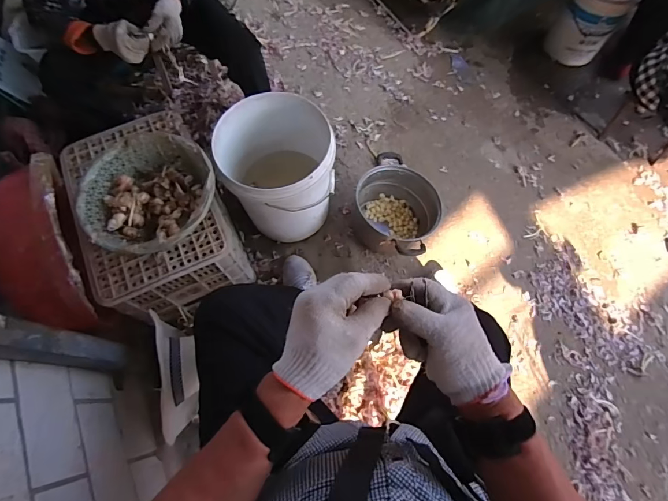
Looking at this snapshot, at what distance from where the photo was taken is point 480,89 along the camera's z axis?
2094 mm

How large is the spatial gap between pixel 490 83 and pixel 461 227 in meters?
1.13

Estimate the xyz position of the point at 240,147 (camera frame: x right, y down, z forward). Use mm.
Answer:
(-294, -323, 1181)

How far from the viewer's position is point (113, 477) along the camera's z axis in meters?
0.85

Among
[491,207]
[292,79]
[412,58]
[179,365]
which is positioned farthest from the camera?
[412,58]

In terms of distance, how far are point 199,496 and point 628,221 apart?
2134 mm

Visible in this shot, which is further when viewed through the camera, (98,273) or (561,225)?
(561,225)

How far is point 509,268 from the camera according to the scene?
1478 mm

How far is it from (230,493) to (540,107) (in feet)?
7.84

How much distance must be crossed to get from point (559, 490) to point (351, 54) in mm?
2111

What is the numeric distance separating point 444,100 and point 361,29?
0.69m

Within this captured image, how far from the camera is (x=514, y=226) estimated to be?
1597mm

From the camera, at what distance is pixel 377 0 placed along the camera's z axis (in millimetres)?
2388

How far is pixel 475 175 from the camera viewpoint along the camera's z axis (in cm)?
171.6

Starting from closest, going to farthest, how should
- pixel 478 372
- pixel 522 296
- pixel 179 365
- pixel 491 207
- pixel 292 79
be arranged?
pixel 478 372 < pixel 179 365 < pixel 522 296 < pixel 491 207 < pixel 292 79

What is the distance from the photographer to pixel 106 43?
3.593 feet

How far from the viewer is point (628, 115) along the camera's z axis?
2117 millimetres

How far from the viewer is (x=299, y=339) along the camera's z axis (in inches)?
15.19

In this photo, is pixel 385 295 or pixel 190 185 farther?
pixel 190 185

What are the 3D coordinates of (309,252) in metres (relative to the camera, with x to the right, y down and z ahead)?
(-0.090, 0.007, 1.383)

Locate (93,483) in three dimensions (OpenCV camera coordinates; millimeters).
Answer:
(-497, 482, 778)

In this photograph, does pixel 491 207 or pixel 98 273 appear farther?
pixel 491 207

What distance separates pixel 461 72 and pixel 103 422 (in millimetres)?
2300
